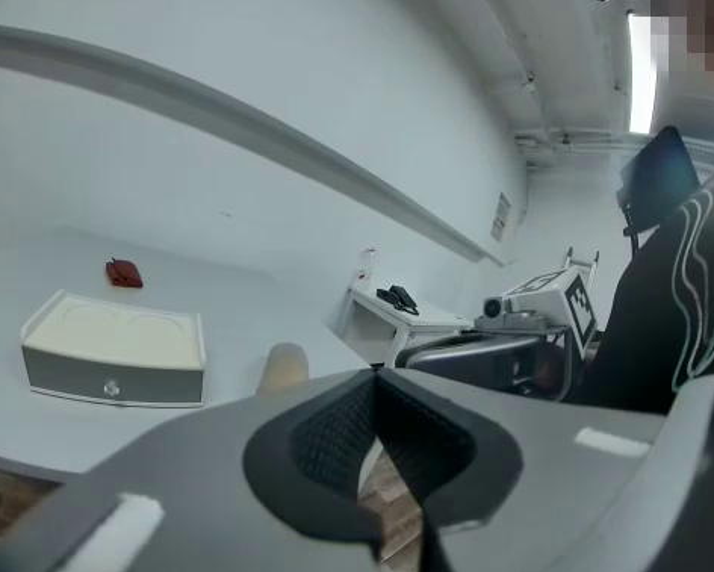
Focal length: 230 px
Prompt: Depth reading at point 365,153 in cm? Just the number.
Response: 116

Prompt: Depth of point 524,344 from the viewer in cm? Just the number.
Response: 13

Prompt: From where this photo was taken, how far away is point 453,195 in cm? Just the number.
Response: 171

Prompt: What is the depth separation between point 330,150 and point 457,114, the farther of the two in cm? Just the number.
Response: 39

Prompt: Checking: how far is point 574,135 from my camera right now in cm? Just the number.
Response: 165

